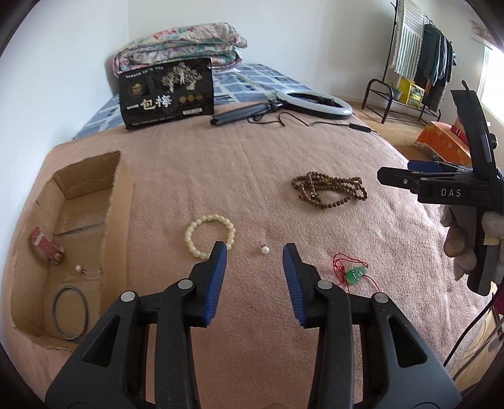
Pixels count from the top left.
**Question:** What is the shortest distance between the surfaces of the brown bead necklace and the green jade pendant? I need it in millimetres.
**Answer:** 91

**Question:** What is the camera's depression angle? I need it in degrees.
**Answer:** 48

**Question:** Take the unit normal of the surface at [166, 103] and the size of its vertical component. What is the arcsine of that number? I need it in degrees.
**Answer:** 24

